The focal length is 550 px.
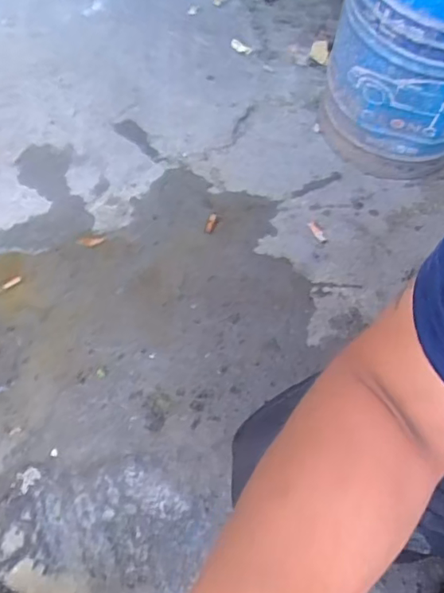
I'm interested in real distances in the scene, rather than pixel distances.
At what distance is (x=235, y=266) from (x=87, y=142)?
0.343 metres

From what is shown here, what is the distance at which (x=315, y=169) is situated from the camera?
97.7 cm

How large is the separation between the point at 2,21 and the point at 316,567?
107.0cm

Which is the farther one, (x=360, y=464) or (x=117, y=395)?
(x=117, y=395)

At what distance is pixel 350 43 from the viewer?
2.659 feet

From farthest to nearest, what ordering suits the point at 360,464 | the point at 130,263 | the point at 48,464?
the point at 130,263 > the point at 48,464 > the point at 360,464

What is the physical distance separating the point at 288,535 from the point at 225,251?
2.247 feet

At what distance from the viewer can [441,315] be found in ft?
0.863

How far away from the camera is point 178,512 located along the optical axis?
2.348 feet

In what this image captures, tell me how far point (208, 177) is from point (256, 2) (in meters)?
0.437

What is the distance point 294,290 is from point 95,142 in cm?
43.5

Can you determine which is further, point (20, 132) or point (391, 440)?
point (20, 132)

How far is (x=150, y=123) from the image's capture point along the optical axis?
1.000m

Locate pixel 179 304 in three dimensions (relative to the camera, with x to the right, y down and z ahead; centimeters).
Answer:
(-6.6, 1.4, 87.0)

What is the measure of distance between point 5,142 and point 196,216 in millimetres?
339

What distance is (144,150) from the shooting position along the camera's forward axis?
0.992 metres

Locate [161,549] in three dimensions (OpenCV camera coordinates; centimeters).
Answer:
(-7.8, 33.1, 70.3)

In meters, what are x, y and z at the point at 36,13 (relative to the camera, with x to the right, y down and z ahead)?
(-0.320, -0.489, 1.014)

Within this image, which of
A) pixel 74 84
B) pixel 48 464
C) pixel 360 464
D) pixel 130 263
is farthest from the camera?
pixel 74 84

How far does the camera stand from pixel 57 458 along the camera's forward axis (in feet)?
2.502

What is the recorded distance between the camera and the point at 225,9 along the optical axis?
3.696ft

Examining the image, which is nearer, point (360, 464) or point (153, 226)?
point (360, 464)

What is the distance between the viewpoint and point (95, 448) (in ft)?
2.512
